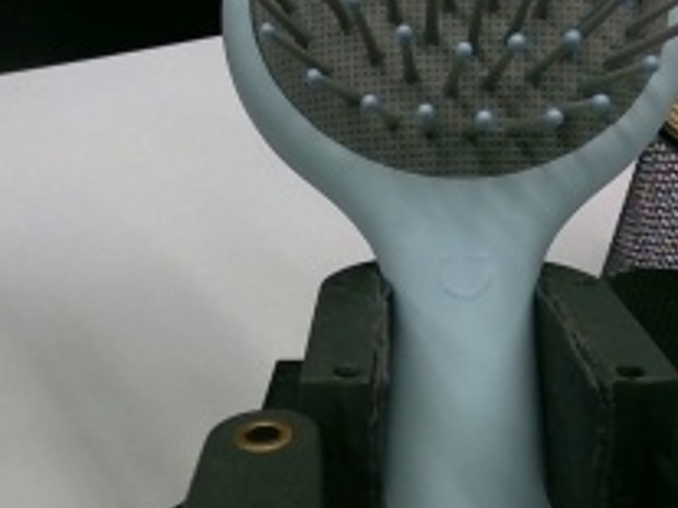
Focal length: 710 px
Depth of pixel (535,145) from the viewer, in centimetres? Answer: 9.3 cm
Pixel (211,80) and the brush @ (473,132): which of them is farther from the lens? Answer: pixel (211,80)
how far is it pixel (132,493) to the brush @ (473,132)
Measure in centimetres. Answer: 17.8 cm
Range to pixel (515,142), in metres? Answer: 0.093 m
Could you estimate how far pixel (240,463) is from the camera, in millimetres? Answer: 65 mm
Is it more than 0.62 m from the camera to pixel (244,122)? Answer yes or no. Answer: no
